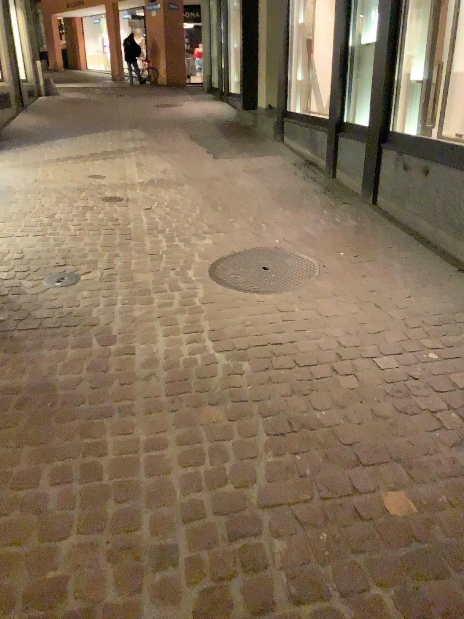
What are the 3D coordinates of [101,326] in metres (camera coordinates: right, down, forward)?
(-0.67, 0.12, 2.63)

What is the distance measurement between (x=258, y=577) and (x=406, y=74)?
3850 millimetres

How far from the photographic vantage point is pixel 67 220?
412 centimetres

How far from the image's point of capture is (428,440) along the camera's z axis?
183cm

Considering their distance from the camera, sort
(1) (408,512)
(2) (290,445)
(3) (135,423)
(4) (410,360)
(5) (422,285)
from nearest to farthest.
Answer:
(1) (408,512)
(2) (290,445)
(3) (135,423)
(4) (410,360)
(5) (422,285)

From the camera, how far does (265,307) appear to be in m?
2.81

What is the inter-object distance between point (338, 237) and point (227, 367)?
1.83 m

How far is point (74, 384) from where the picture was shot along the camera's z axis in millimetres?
2186

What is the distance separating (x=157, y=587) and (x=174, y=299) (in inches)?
68.0

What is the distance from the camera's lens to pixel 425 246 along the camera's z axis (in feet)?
11.6

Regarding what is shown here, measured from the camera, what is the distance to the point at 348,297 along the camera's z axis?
2.88 metres

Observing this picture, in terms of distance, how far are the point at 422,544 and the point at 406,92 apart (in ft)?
11.8

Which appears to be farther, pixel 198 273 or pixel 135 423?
pixel 198 273

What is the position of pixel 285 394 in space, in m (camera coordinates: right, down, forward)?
(0.22, 0.37, 2.11)

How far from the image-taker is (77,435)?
1896 millimetres

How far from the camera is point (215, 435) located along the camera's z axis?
190 cm

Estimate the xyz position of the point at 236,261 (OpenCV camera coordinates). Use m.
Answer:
(0.04, -0.28, 3.40)

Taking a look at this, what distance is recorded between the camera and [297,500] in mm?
1612

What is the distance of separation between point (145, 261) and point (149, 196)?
152 centimetres

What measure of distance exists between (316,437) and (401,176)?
108 inches

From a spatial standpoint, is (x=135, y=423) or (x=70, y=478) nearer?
(x=70, y=478)

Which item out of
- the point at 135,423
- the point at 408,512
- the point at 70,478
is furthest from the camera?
the point at 135,423

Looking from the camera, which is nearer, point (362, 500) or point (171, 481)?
point (362, 500)
